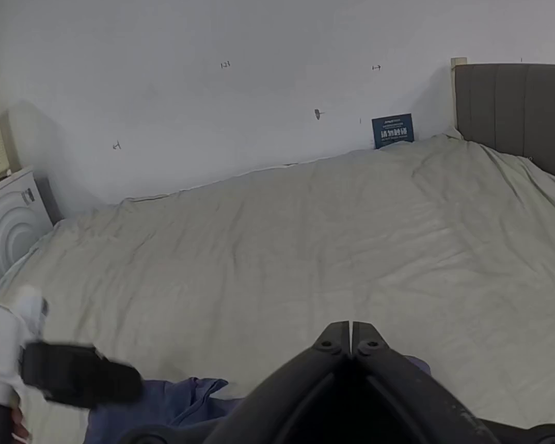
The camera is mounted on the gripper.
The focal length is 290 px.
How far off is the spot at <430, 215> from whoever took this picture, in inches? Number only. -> 21.6
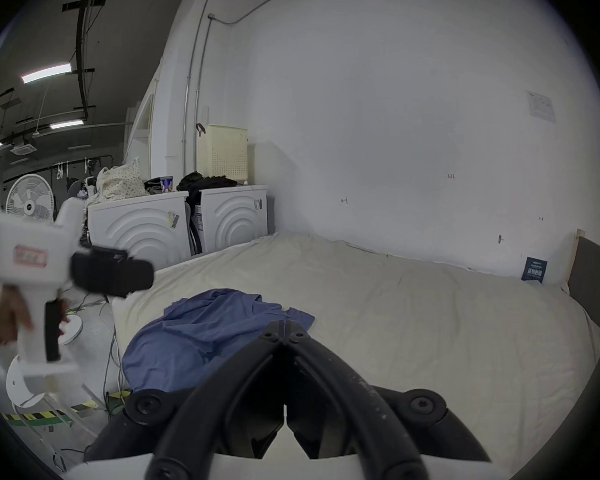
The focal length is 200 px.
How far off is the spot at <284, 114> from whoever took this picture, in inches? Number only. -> 53.6
